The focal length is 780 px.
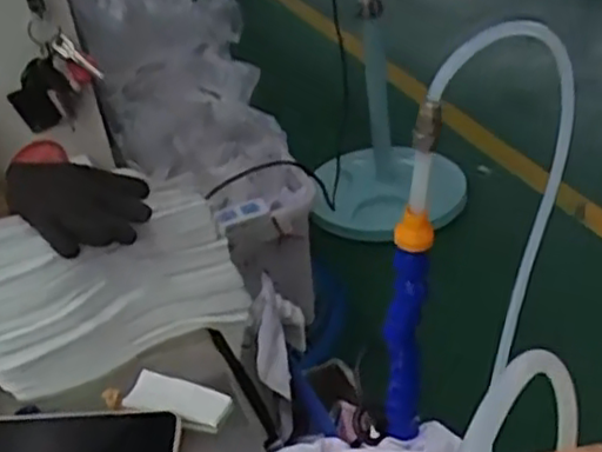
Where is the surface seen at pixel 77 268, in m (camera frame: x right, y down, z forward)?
(-0.178, 0.034, 0.633)

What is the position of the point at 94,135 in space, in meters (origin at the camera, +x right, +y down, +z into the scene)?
(-0.209, -0.091, 0.802)

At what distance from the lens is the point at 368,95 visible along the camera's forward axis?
6.503 feet

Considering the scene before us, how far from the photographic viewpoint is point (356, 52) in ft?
6.318

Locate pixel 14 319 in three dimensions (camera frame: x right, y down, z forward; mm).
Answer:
(-219, 71, 614)

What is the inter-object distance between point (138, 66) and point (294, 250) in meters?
0.607

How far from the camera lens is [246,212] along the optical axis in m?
1.385

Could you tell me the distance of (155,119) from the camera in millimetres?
1576

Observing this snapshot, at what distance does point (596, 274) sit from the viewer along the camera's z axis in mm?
1748

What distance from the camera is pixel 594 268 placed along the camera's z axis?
5.724 ft

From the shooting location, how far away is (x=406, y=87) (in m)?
2.624

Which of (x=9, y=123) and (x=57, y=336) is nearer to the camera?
(x=57, y=336)

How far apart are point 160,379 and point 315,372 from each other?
0.673m

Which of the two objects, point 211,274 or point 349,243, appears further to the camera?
point 349,243

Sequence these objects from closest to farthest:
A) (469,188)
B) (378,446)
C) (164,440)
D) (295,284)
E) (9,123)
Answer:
(378,446)
(164,440)
(9,123)
(295,284)
(469,188)

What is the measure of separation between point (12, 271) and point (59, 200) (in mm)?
66

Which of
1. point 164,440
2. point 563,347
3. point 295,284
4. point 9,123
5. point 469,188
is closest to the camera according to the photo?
point 164,440

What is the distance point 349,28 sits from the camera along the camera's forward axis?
1855mm

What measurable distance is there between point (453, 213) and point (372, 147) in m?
0.291

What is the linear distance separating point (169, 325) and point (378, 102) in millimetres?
1418

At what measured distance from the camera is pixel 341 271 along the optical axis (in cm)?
186.0

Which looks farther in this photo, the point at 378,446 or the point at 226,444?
the point at 226,444

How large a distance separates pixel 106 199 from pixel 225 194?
851 mm
